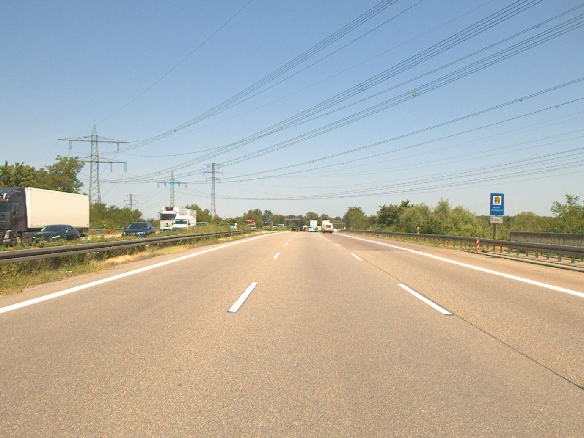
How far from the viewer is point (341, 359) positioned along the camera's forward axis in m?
7.73

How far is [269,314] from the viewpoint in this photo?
11.4m

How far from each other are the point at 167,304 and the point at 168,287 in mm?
3231

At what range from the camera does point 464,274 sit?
2053 cm

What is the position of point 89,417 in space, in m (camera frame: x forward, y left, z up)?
(5.36, 1.56, -1.46)

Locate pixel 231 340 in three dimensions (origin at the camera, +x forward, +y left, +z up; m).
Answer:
(8.83, 0.78, -1.49)

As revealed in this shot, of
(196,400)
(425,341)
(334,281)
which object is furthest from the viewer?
(334,281)

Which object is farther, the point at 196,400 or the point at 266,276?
the point at 266,276

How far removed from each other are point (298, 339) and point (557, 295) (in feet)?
26.3

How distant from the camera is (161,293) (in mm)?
14585

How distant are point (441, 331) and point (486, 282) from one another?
8.61 m

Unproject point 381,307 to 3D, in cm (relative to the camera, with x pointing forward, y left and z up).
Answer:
(1244, -164, -155)

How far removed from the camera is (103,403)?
5762 millimetres

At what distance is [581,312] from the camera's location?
11703 millimetres

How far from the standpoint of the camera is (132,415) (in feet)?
17.8

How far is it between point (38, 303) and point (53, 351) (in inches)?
202

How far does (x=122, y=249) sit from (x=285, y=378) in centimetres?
2261

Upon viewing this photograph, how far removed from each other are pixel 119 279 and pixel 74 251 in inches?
186

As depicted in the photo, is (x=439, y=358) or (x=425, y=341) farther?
(x=425, y=341)

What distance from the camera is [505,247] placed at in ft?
121

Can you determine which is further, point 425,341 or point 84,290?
point 84,290

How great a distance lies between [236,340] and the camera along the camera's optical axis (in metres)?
8.88

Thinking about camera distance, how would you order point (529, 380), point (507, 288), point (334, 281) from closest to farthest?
point (529, 380)
point (507, 288)
point (334, 281)
